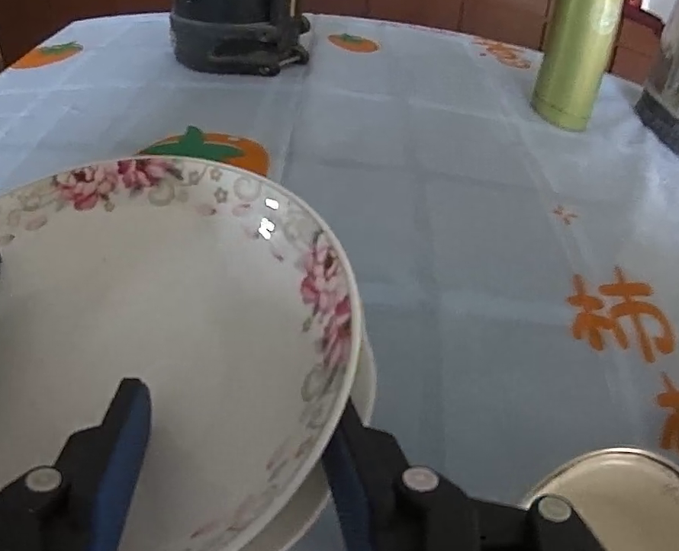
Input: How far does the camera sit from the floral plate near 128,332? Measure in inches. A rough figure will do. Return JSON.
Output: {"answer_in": 6}
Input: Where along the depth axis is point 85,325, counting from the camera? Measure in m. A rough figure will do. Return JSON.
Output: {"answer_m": 0.15}
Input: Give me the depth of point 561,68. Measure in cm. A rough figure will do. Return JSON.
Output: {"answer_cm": 35}
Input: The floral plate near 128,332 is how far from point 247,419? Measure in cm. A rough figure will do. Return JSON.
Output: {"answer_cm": 6}
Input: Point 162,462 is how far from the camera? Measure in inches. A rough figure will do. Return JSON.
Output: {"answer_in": 5}
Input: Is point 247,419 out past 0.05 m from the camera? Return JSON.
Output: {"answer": true}
